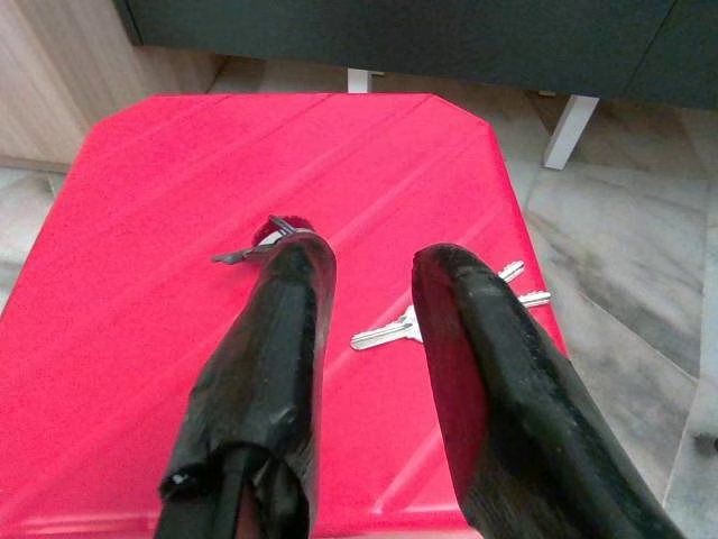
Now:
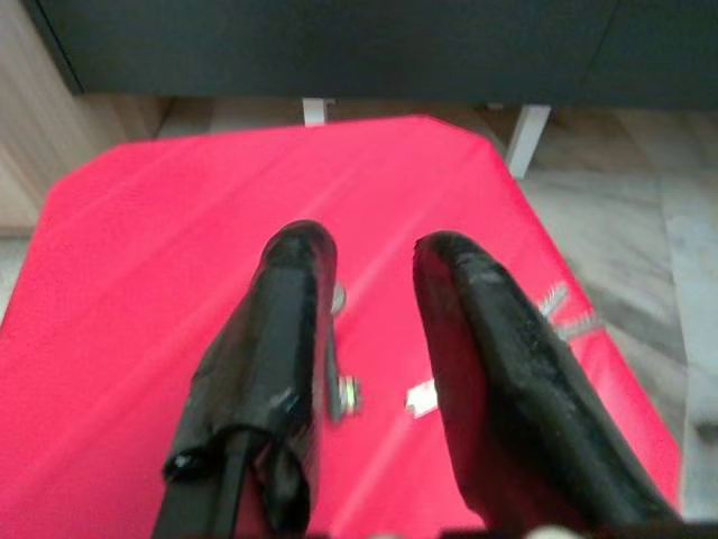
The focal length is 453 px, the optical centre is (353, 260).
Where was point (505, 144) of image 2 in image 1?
[550, 132]
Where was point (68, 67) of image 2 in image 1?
[131, 20]
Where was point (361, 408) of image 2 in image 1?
hidden
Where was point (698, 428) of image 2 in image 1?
[696, 437]
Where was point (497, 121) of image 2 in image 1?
[546, 108]
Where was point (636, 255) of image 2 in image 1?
[667, 260]
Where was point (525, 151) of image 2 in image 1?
[567, 141]
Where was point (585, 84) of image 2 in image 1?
[635, 78]
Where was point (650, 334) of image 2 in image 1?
[665, 340]
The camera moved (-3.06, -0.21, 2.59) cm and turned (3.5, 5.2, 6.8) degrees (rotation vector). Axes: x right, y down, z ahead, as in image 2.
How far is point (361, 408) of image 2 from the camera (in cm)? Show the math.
Same point in image 1: hidden, so can't triangulate
Depth by eye ≈ 17.1 cm
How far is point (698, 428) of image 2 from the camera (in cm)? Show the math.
Same point in image 1: (696, 437)
Lens distortion: too large to triangulate
Depth by eye ≈ 59.7 cm
